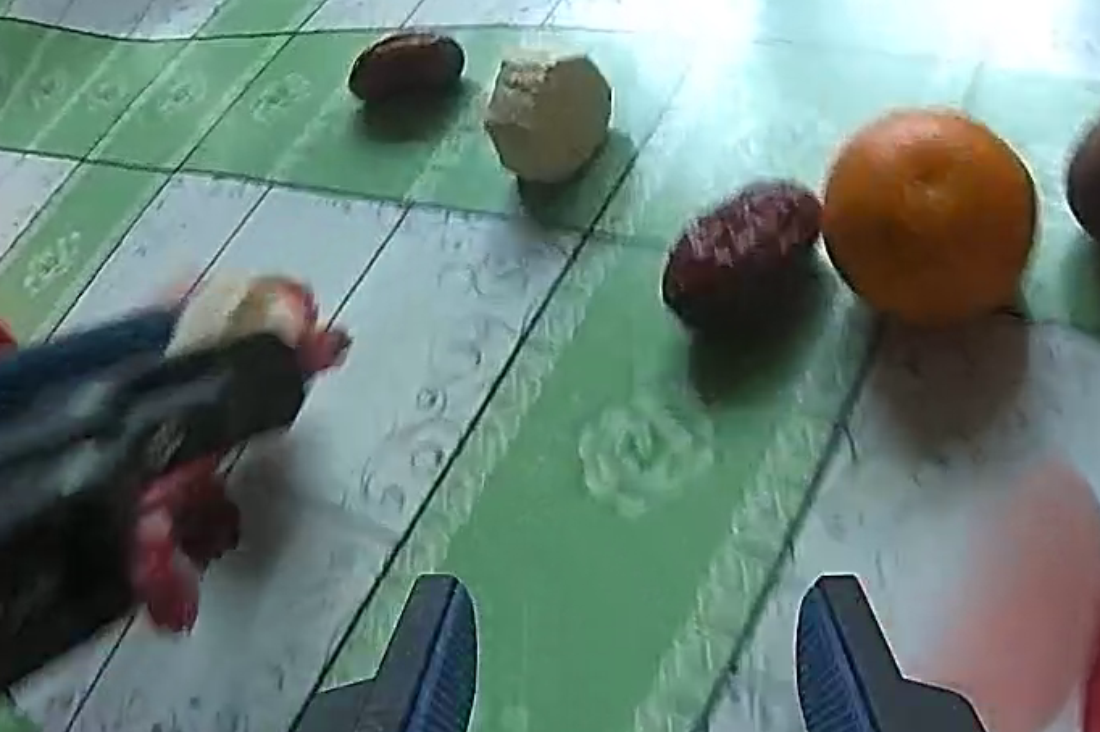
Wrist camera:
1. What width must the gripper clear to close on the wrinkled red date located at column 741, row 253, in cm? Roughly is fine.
My estimate is 2 cm.
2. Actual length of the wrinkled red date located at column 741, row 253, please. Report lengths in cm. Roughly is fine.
I'd put the wrinkled red date located at column 741, row 253 at 3 cm.
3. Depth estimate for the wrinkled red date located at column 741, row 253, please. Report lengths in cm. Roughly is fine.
Approximately 16 cm.
